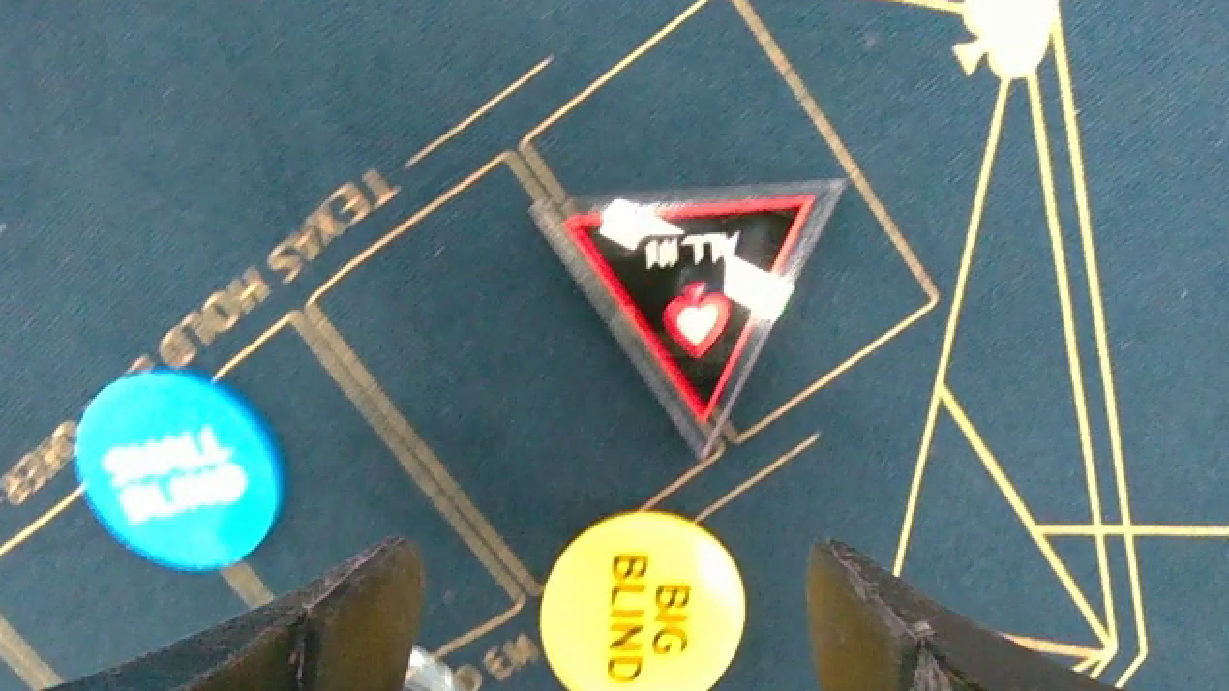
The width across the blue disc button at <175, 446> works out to 2.0 inches.
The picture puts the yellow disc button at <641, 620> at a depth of 8.1 inches.
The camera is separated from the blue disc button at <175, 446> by 7.9 inches.
